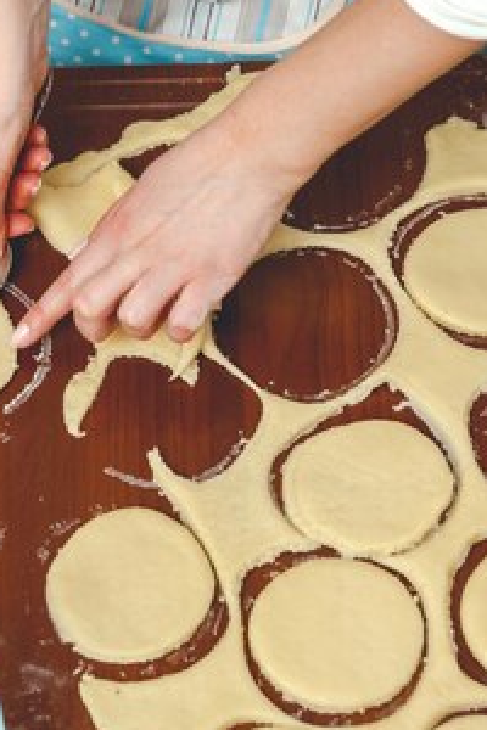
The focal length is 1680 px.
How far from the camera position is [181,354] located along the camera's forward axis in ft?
4.50

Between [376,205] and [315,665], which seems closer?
[315,665]

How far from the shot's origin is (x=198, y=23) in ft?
5.28

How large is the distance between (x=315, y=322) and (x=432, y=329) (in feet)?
0.33

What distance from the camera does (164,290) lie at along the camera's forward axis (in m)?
1.34

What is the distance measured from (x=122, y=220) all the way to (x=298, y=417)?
0.69 feet

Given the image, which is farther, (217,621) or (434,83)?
(434,83)

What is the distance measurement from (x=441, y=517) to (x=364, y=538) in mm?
71

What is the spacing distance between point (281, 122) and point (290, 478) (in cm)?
28

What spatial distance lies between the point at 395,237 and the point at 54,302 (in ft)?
1.02

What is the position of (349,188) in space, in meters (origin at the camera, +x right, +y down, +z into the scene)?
(0.09, -0.15, 1.48)

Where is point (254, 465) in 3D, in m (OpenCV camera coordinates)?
(0.01, 0.08, 1.34)

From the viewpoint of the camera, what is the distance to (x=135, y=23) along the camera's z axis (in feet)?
5.34

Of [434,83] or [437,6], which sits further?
[434,83]

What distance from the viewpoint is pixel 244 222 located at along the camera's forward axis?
1.35 meters

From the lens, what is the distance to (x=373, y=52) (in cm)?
130

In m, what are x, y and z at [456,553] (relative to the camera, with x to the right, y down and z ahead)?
(0.17, 0.15, 1.32)

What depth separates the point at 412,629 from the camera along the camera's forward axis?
1274 mm

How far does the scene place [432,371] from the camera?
1.40m

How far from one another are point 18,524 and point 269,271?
0.32 meters

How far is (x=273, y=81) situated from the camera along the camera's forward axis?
4.37 feet
